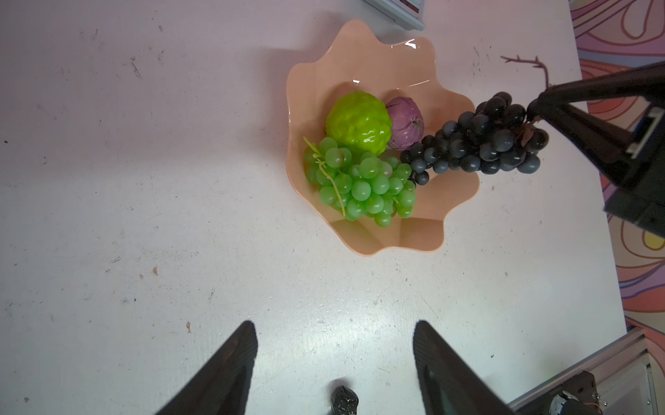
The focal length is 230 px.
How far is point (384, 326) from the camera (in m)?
0.313
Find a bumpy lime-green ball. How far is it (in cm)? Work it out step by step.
Location: (358, 123)
Edge pixels: (330, 111), (391, 131)
Size in pixels = sqrt((391 - 330)^2 + (131 - 111)^2) = 64 px
Real size: about 6.8 cm
Depth = focal length * real size / size in pixels = 230 * 6.8 / 64 = 24.4 cm
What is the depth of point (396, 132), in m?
0.281
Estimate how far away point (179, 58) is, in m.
0.258
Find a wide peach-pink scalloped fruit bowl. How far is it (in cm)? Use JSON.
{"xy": [391, 71], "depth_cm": 30.0}
